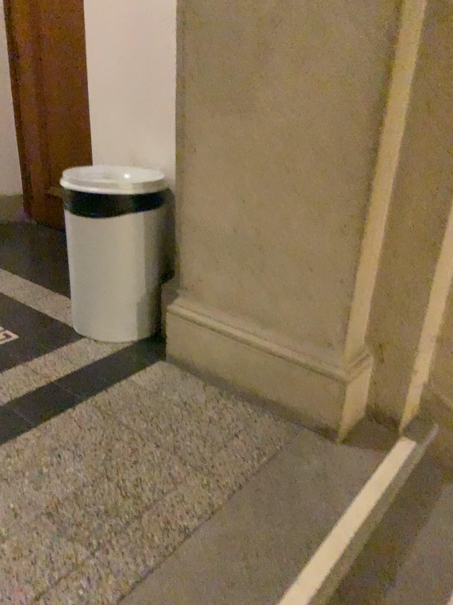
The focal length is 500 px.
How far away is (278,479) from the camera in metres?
1.55

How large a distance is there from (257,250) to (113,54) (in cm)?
130

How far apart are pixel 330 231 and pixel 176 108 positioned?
85 centimetres

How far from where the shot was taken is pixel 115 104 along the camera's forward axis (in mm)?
2426

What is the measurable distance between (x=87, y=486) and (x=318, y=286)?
3.09 ft

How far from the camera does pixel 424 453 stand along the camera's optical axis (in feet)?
6.13

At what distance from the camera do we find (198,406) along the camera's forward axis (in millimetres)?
1888

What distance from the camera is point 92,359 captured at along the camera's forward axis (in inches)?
85.3

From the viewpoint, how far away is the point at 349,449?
5.61ft

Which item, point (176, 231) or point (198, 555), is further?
point (176, 231)

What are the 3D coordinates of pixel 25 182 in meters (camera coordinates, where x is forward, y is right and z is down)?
(3.96, -1.58, -0.90)

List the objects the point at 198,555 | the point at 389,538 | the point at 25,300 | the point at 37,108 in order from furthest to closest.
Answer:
the point at 37,108
the point at 25,300
the point at 389,538
the point at 198,555

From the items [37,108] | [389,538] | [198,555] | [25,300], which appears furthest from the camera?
[37,108]

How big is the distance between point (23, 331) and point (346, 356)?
1560mm

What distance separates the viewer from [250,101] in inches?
62.5

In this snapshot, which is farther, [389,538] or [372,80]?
[389,538]

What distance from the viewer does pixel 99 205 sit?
2.03 meters

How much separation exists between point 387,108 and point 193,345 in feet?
3.69

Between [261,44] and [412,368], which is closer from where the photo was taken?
[261,44]

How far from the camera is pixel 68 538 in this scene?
1312mm

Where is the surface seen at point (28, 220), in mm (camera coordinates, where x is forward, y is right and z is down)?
(4043, -1595, -614)

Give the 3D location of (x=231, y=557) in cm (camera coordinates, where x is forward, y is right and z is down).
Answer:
(129, 1, 67)

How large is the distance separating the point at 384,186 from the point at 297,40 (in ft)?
1.61
